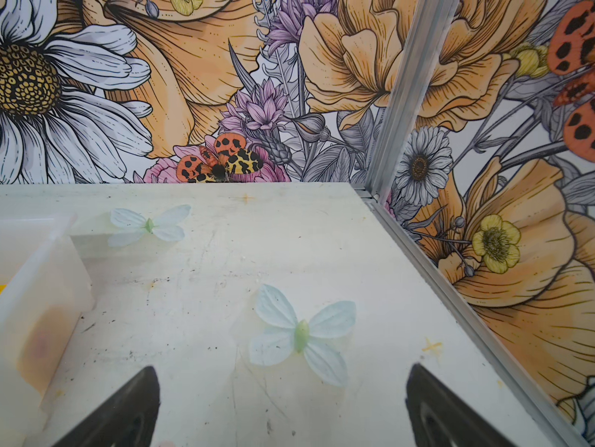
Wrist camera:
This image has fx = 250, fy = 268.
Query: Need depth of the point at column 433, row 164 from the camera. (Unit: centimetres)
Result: 41.2
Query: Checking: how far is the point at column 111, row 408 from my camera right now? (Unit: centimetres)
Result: 6.6
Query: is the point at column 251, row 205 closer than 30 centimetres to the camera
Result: no
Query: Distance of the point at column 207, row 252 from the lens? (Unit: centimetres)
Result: 29.6
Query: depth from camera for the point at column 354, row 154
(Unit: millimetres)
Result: 502
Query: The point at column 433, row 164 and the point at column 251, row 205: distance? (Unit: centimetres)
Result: 29.3
